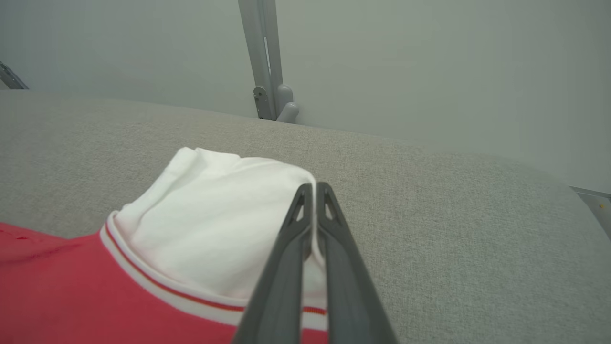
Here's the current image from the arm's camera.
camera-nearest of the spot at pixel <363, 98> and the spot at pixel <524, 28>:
the spot at pixel <524, 28>
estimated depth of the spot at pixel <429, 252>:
20.1 centimeters
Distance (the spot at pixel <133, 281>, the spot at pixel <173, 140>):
17.2 centimeters
